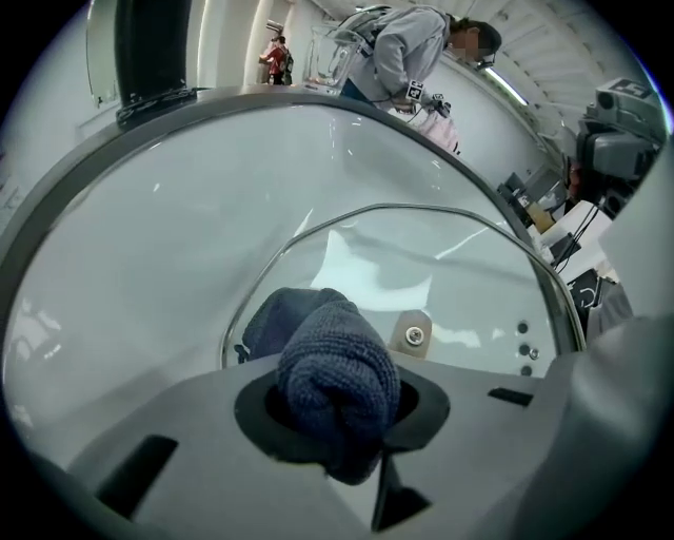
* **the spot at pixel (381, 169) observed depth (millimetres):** 206
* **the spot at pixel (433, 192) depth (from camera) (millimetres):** 204
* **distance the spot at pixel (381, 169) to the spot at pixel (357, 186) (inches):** 2
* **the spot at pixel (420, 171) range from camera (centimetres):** 20
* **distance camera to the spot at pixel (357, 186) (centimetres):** 21
